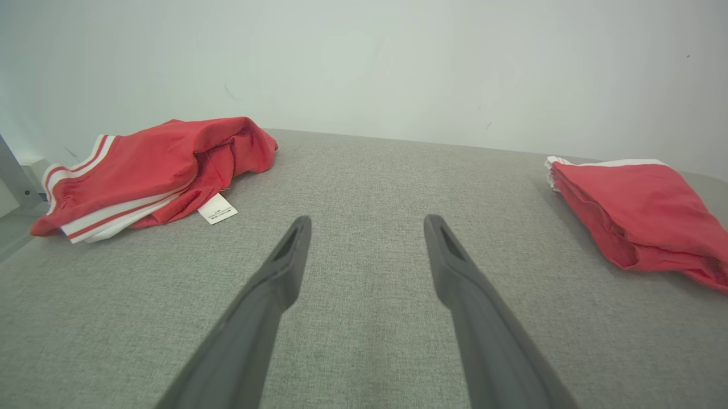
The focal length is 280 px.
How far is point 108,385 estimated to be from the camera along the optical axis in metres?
0.15

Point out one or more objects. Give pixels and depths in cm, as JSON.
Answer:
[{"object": "crumpled garment", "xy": [154, 170], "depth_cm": 25.2}, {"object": "folded garment", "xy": [636, 215], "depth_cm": 23.7}]

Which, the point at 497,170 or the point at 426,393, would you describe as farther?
the point at 497,170

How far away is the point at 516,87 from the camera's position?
0.58m

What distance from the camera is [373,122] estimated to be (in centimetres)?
63.5

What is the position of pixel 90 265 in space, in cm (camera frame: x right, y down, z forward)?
(-22.5, 4.1, 21.5)

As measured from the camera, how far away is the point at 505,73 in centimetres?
57.0

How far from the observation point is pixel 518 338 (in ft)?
0.20

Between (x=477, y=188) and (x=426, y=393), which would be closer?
(x=426, y=393)

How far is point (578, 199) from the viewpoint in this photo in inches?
10.97

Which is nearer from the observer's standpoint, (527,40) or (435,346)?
(435,346)

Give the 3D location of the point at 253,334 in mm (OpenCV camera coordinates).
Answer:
(-26, 28, 64)

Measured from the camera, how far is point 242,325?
6.5 centimetres

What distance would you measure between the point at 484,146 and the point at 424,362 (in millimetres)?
599

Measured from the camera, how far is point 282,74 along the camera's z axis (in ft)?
1.92

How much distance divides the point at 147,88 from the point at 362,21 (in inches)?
19.78

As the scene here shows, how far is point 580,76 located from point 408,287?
65.1cm

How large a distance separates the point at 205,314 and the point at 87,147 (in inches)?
32.55
